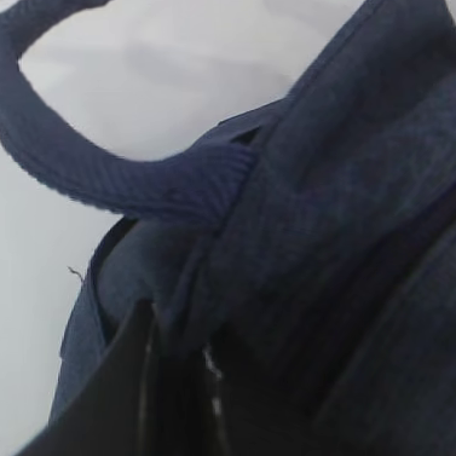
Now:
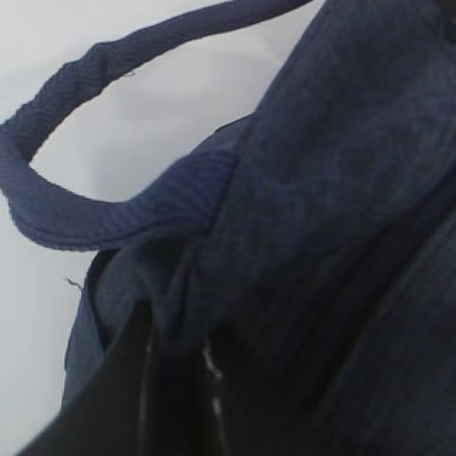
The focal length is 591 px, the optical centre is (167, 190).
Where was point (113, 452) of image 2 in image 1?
on the gripper
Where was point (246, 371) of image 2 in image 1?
on the gripper
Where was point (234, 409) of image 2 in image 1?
on the gripper
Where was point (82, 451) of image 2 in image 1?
on the gripper
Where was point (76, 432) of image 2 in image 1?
on the gripper
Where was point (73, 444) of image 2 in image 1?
on the gripper
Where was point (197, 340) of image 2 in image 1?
on the gripper
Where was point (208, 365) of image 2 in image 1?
on the gripper
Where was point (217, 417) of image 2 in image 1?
on the gripper
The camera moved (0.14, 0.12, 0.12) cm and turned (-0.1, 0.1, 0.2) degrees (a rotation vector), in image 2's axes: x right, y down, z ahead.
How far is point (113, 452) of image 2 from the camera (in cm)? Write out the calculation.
Match in image 1: it moves with the camera, so can't triangulate
Depth by eye ≈ 6.8 cm
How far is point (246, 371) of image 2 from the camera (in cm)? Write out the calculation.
Match in image 1: it moves with the camera, so can't triangulate
Depth by eye ≈ 8.9 cm
